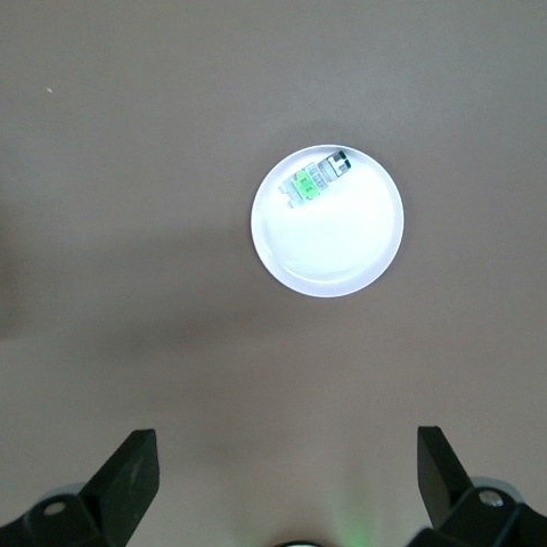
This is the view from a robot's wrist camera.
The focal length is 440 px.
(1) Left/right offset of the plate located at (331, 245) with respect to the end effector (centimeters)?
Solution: 3.2 cm right
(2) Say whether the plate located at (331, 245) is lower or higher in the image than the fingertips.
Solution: higher
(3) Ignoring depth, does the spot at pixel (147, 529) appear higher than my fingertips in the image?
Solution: no
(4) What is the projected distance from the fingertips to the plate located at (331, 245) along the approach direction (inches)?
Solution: 15.7 in
